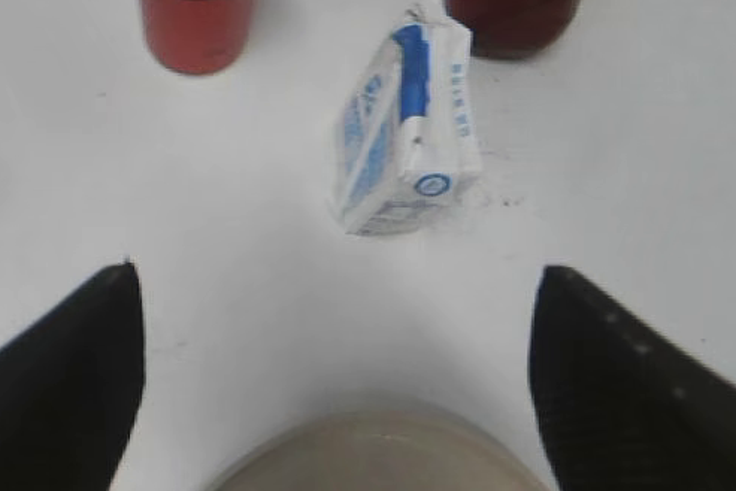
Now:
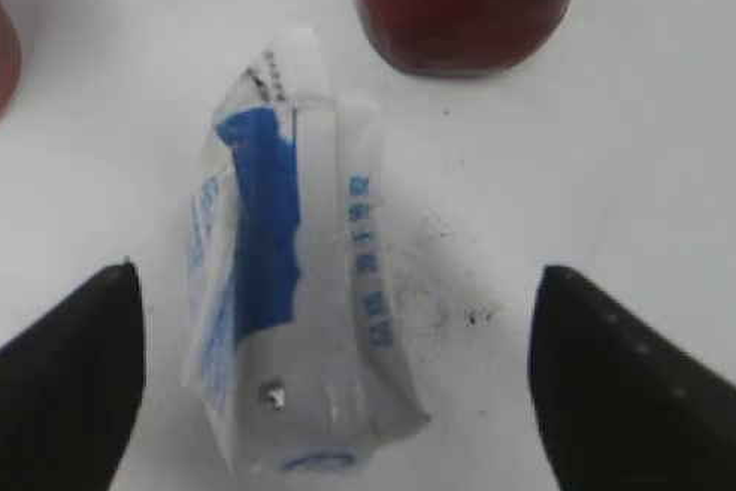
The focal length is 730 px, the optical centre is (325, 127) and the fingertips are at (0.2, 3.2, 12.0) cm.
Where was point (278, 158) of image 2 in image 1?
[420, 49]
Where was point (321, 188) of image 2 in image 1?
[441, 60]
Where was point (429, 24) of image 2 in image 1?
[489, 19]
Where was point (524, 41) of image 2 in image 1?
[547, 32]
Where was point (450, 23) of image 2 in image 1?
[503, 16]
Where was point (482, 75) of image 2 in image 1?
[520, 56]
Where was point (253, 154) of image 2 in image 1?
[408, 47]
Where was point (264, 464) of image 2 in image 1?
[407, 176]
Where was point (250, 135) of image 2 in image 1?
[409, 37]
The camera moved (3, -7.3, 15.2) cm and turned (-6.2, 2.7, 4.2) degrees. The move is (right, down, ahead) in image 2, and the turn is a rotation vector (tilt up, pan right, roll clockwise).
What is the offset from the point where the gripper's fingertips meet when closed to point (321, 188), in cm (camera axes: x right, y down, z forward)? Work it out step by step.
In image 1: (441, 60)
Lens distortion: small
With the camera's turn undone = (441, 60) rotated by (6.2, -2.7, -4.2) degrees = (399, -27)
Parallax in y = -27 − 188 = -215 px
Pixels from centre = -27 − 127 = -154 px
Depth = (focal length × move down − pixels from centre × move ahead) / parallax = (730 × (-7.3) − (-154) × 15.2) / (-215) = (-5329 − (-2340.8)) / (-215) = -2988.2 / (-215) = 13.9 cm
Right of the camera = (x − centre x) × depth / focal length = (321 − 325) × 13.9 / 730 = -0.1 cm
Down from the camera = (y − centre y) × depth / focal length = (188 − 127) × 13.9 / 730 = 1.2 cm
From the fingertips = (right, down, depth) − fingertips = (-0.1, 1.2, 13.9) − (0.2, 3.2, 12.0) = (-0.3, -2.0, 1.9) cm
Between the fingers? no
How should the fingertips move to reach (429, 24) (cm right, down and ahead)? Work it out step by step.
In image 1: (489, 19)
Lens distortion: small
With the camera's turn undone = (489, 19) rotated by (6.2, -2.7, -4.2) degrees = (445, -73)
Parallax in y = -73 − 24 = -97 px
Pixels from centre = -73 − 127 = -200 px
Depth = (focal length × move down − pixels from centre × move ahead) / parallax = (730 × (-7.3) − (-200) × 15.2) / (-97) = (-5329 − (-3040)) / (-97) = -2289 / (-97) = 23.6 cm
Right of the camera = (x − centre x) × depth / focal length = (429 − 325) × 23.6 / 730 = 3.4 cm
Down from the camera = (y − centre y) × depth / focal length = (24 − 127) × 23.6 / 730 = -3.3 cm
From the fingertips = (right, down, depth) − fingertips = (3.4, -3.3, 23.6) − (0.2, 3.2, 12.0) = (3.2, -6.5, 11.6) cm
Between the fingers? no
